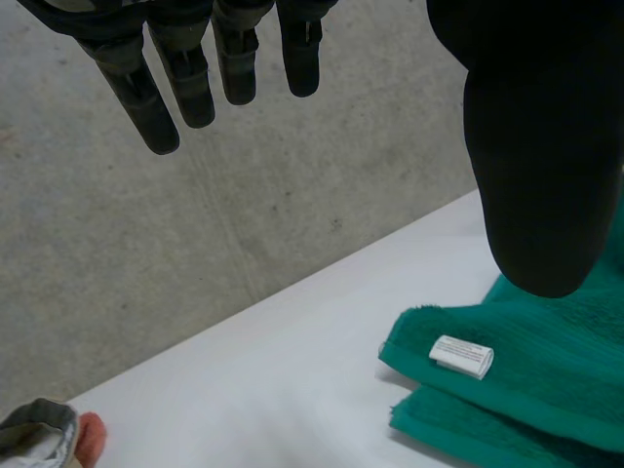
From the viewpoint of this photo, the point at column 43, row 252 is 0.583 meters away.
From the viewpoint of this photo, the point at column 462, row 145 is 0.935 meters away.
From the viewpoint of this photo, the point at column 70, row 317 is 0.601 meters away.
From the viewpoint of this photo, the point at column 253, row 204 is 0.721 meters away.
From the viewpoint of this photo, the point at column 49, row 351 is 0.590 meters away.
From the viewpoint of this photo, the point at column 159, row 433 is 0.402 meters away.
